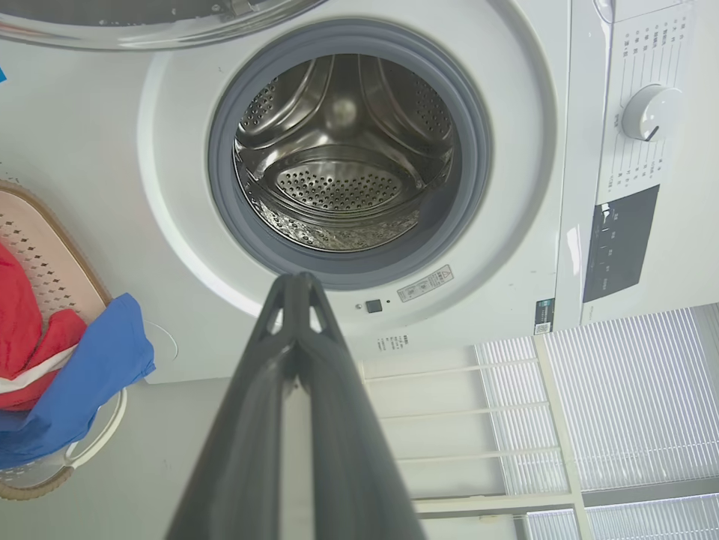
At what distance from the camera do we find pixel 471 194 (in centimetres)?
46.5

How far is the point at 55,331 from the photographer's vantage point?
0.400 m

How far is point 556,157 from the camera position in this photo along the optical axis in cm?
43.0

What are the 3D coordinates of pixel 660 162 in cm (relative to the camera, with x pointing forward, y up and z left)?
(45.4, 12.5, -34.8)

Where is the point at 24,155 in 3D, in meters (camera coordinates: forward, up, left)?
(0.401, 0.145, 0.424)

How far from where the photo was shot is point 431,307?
1.848ft

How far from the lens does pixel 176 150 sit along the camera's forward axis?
16.61 inches

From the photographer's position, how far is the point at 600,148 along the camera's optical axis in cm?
43.0

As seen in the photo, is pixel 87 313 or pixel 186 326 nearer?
pixel 87 313

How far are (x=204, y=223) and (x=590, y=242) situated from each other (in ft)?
1.657

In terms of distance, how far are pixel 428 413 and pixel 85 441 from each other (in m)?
1.585

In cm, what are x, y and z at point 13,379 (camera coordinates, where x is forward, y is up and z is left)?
(34.0, -11.9, 36.7)

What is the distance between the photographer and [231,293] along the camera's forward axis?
1.765 feet

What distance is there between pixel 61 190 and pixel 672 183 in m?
0.770

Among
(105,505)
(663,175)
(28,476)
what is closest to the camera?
(28,476)

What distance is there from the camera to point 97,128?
38.5cm

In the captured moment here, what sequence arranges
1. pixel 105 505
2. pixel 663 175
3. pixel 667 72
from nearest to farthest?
pixel 667 72
pixel 663 175
pixel 105 505

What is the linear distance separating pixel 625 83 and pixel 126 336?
0.633 meters

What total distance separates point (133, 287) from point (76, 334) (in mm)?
115

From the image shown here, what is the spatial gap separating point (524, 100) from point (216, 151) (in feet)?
1.147

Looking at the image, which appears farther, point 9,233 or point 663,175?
point 663,175

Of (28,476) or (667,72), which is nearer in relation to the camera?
(28,476)

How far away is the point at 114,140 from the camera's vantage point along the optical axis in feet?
1.291
